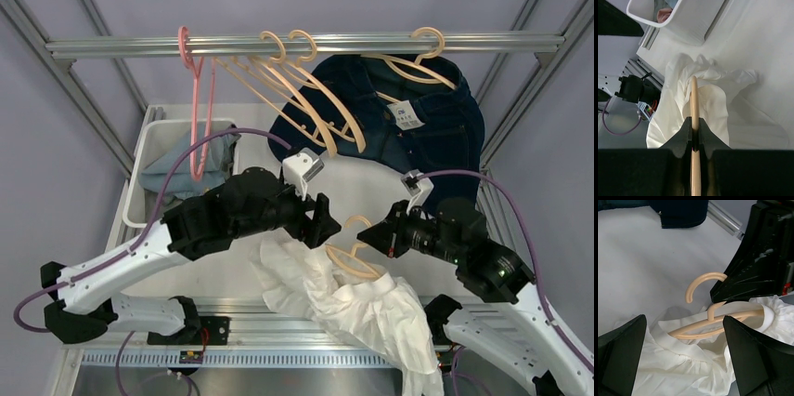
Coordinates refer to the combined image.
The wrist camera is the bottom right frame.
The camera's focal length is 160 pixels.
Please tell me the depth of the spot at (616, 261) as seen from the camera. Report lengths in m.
0.456m
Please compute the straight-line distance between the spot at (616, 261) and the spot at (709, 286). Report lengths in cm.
29.7cm
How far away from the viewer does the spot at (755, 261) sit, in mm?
184mm
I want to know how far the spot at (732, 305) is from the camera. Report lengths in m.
0.279m
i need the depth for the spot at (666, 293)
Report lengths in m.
0.483m
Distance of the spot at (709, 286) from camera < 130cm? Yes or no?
yes
